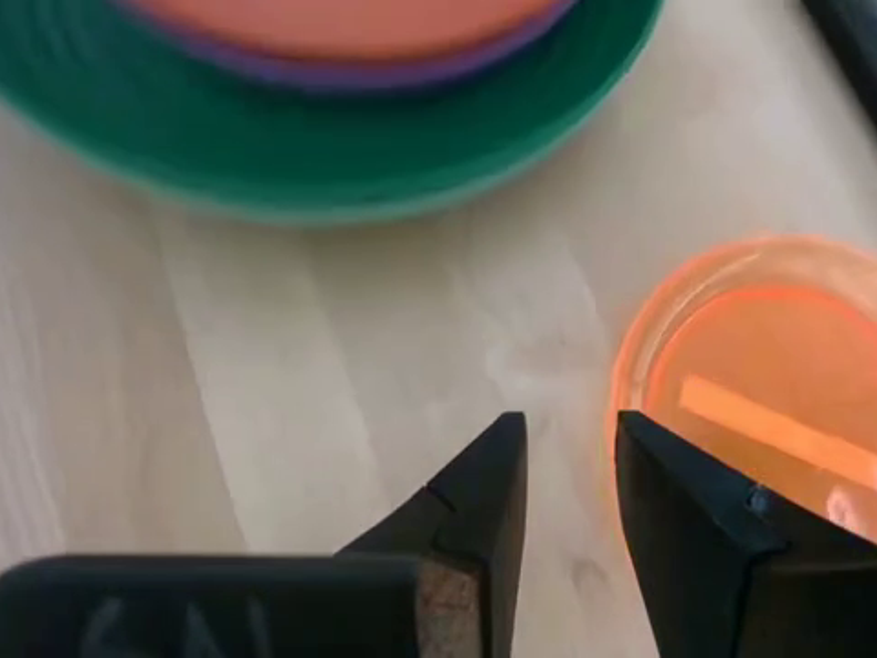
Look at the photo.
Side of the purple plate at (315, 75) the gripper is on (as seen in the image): right
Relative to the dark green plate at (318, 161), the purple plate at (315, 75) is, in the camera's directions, 0.002 m left, 0.026 m up and 0.001 m forward.
